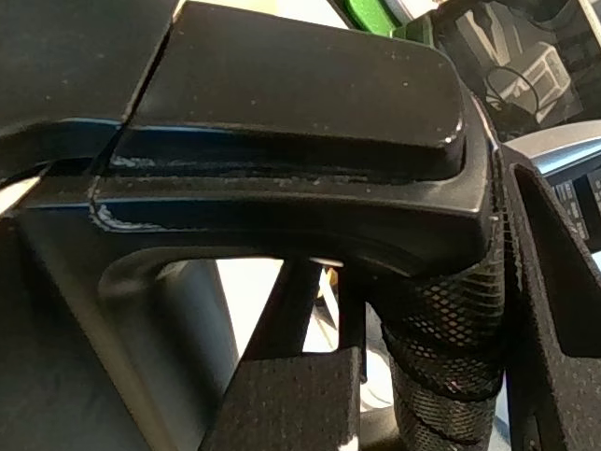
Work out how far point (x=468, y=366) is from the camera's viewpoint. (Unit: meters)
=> Approximately 0.096 meters.
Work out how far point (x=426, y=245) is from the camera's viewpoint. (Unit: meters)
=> Approximately 0.080 meters.
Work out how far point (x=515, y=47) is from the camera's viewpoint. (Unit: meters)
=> Approximately 0.635 meters.
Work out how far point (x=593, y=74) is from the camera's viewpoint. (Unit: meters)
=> Approximately 0.523 meters.
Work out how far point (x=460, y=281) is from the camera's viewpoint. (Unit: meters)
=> Approximately 0.084 meters.
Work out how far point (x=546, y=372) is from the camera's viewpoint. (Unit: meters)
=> Approximately 0.074 meters.
